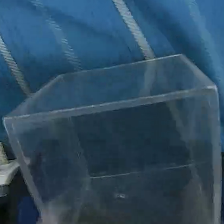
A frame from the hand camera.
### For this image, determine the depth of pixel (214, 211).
8.1 cm.

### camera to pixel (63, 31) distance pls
13.4 cm.

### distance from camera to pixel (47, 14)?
13.2 cm.

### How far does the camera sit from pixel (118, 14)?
12.8 cm.

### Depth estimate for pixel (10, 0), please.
13.0 cm.

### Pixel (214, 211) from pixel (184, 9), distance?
10.4 cm.

